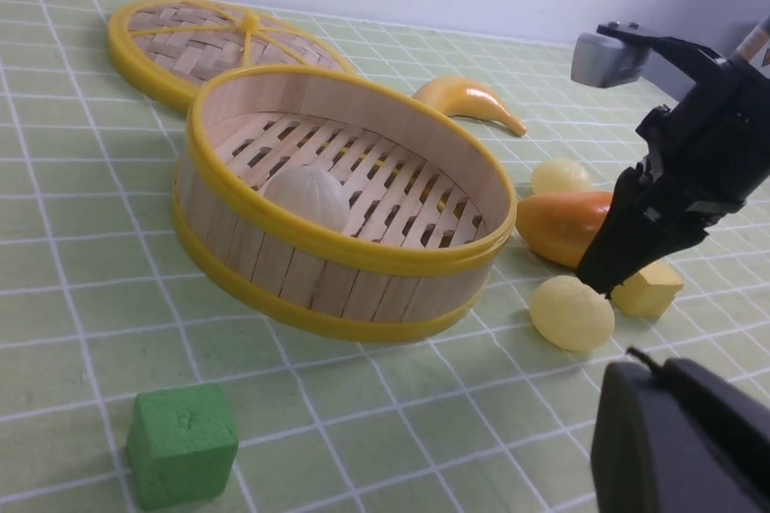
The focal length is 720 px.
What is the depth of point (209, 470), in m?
0.287
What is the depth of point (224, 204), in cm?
38.4
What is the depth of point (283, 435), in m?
0.338
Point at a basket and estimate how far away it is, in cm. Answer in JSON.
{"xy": [378, 282], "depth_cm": 38.3}
